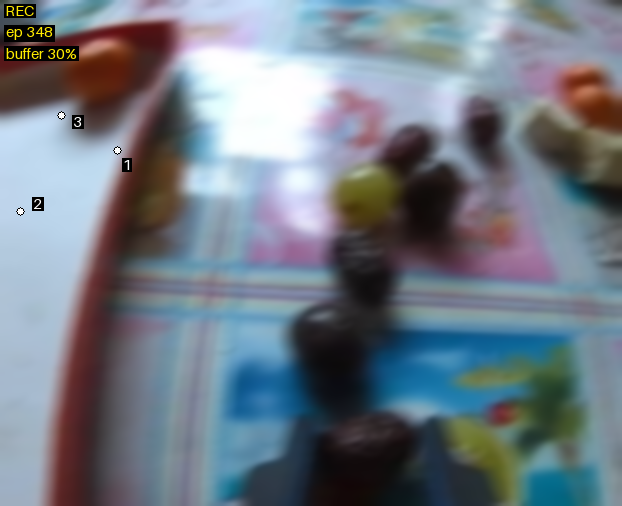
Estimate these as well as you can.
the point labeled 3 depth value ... 20.4 cm
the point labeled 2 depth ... 16.5 cm
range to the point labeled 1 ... 18.9 cm
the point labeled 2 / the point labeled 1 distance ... 5.2 cm
